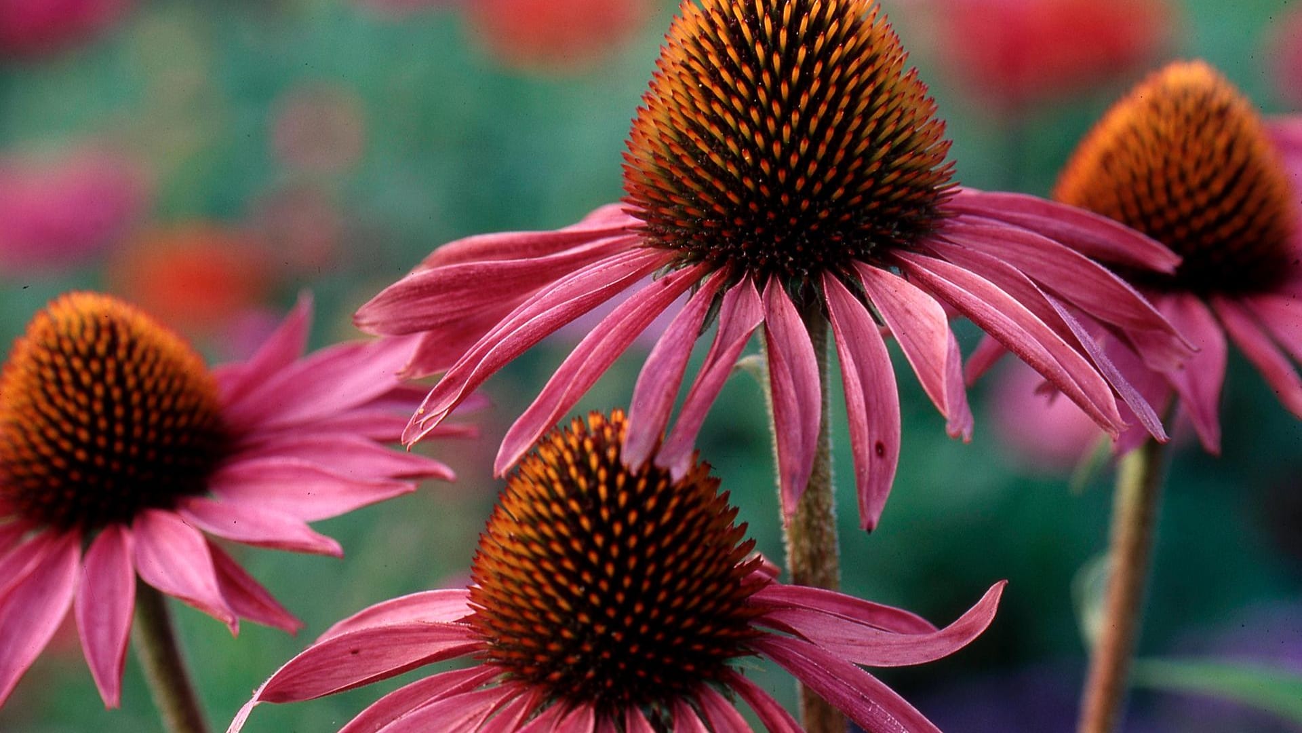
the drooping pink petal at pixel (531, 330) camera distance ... 8.0 in
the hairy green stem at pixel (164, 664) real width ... 0.2 in
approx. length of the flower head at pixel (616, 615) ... 3.1 in
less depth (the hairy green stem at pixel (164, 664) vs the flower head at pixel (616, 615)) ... The flower head
